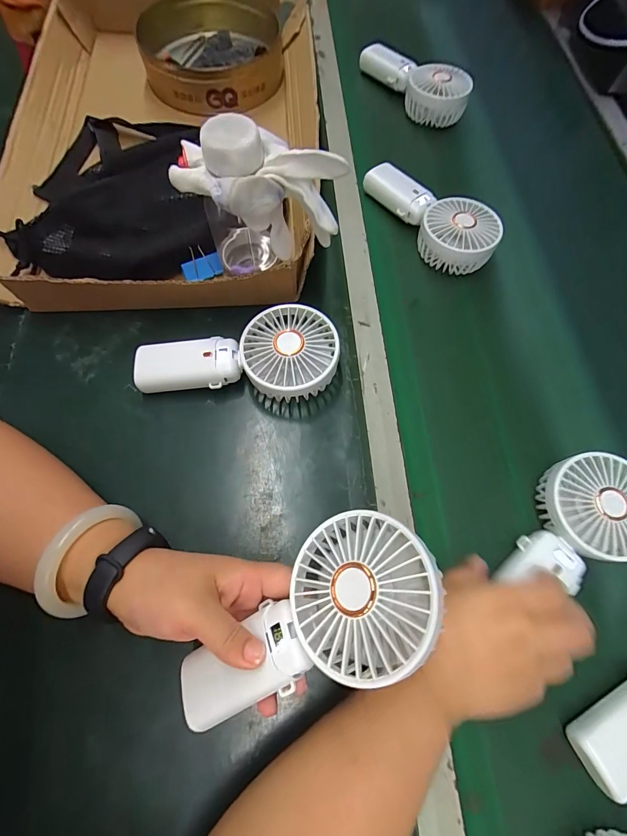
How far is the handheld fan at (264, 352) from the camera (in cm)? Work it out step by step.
Edges: (135, 353), (339, 352)
True size ~ 19.0 cm
Size in the image = sqrt((339 - 135)**2 + (353 - 352)**2) = 204 px
Focal length ~ 360 px
Depth = focal length * true size / size in the image = 360 * 19.0 / 204 = 33.5 cm
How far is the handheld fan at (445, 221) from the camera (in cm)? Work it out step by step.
Edges: (362, 184), (500, 242)
True size ~ 18.3 cm
Size in the image = sqrt((500 - 362)**2 + (242 - 184)**2) = 150 px
Depth = focal length * true size / size in the image = 360 * 18.3 / 150 = 43.9 cm
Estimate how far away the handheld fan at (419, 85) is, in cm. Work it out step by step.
Edges: (359, 65), (469, 98)
True size ~ 17.1 cm
Size in the image = sqrt((469 - 359)**2 + (98 - 65)**2) = 115 px
Depth = focal length * true size / size in the image = 360 * 17.1 / 115 = 53.5 cm
